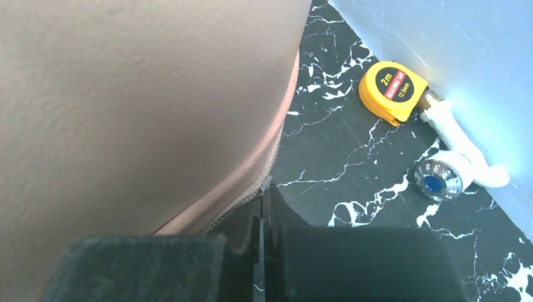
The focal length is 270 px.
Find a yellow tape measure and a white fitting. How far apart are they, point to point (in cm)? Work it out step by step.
Yellow tape measure: pixel (391, 85), depth ≈ 25.9 cm
White fitting: pixel (491, 176), depth ≈ 24.5 cm
Difference in the image plane ≈ 12.1 cm
Depth difference = 25.9 − 24.5 = 1.4 cm
Distance = √(difference in the image plane² + depth difference²) = √(12.1² + 1.4²) = 12.2 cm
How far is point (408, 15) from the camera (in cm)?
25.2
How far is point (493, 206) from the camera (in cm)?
25.4
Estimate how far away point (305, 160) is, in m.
0.24
